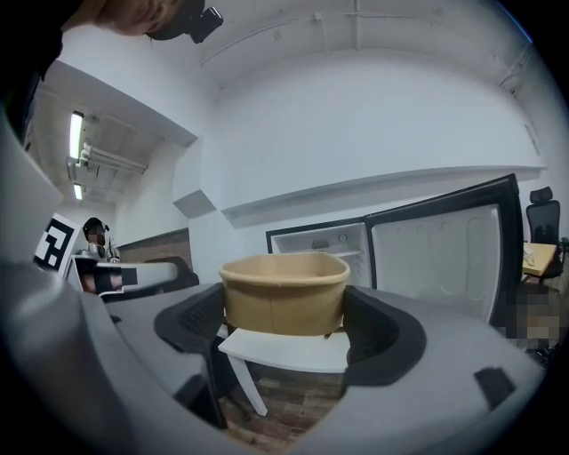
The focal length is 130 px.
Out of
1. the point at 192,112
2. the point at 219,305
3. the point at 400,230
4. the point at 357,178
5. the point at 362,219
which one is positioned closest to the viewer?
the point at 219,305

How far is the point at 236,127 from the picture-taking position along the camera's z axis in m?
1.01

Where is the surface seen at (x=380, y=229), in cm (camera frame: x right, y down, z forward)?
(29.2, 1.7, 35.7)

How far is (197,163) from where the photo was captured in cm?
87.3

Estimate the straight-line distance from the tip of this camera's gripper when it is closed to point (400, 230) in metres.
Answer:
0.37

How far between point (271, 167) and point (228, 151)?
0.47 m

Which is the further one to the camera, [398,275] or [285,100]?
[285,100]

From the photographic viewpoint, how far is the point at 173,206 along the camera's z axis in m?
1.31

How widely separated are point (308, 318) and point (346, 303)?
2.7cm

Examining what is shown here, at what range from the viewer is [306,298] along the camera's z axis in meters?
0.07

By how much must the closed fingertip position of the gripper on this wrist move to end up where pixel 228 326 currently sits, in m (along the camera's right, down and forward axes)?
(-0.411, 0.712, 0.710)

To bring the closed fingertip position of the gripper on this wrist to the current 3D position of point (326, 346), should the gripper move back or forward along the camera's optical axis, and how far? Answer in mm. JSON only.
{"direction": "forward", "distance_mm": 319}

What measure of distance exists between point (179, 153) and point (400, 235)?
164.2cm

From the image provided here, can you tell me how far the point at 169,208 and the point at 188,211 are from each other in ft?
2.17

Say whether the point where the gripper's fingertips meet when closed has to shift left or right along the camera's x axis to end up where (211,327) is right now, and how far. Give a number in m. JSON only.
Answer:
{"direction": "left", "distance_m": 0.037}

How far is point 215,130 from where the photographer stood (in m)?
1.09

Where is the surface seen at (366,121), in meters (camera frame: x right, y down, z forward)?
(0.557, -0.703, 0.697)

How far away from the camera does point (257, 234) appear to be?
1055 millimetres

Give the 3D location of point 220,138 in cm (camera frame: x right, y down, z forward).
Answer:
(-59.4, -80.1, 105.3)

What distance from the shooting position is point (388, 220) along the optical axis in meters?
0.33

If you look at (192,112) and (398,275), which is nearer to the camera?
(398,275)

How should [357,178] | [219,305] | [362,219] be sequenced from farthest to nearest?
[357,178]
[362,219]
[219,305]

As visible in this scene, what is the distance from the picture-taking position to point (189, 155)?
0.92 m

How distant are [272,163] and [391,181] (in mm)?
848

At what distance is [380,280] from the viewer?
358 millimetres

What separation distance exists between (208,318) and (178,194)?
1.24 m

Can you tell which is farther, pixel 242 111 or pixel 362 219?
pixel 242 111
